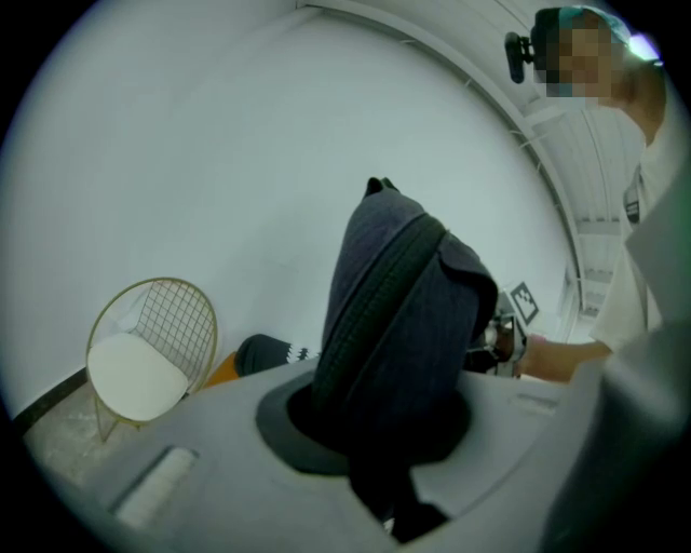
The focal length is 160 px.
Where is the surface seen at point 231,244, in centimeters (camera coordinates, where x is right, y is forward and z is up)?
(-46.6, 54.8, 12.7)

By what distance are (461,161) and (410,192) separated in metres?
0.466

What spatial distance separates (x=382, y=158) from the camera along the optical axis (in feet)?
2.212

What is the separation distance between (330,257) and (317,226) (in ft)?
0.457

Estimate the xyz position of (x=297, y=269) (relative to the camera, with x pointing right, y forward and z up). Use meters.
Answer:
(-0.213, 0.632, 0.030)

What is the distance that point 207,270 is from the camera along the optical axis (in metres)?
0.522

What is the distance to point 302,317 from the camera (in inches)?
25.57

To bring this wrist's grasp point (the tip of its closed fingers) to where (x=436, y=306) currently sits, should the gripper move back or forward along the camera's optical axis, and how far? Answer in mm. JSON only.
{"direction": "back", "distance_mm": 44}

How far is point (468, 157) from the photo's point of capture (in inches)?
28.70

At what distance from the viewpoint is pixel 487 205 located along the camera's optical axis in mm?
785

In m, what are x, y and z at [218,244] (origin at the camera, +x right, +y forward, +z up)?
(-0.517, 0.530, 0.127)

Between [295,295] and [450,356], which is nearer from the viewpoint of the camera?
[450,356]

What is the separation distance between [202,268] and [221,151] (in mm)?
504

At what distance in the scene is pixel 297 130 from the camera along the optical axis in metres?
0.576

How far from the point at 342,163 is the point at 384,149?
0.785 ft

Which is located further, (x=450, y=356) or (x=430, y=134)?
(x=430, y=134)

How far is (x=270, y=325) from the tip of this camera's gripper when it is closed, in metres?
0.626

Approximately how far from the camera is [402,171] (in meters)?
0.689

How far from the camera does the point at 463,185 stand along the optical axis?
0.732 metres

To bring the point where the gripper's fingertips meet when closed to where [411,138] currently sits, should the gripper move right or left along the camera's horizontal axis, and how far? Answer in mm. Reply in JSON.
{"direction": "right", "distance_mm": 317}

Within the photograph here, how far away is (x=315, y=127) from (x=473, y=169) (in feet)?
3.039

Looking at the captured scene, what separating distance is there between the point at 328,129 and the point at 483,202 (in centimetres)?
95.5

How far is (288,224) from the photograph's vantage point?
2.004ft

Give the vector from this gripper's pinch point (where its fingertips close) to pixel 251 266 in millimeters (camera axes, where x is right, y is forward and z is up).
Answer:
(-399, 471, 95)

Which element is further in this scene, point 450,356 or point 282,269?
point 282,269
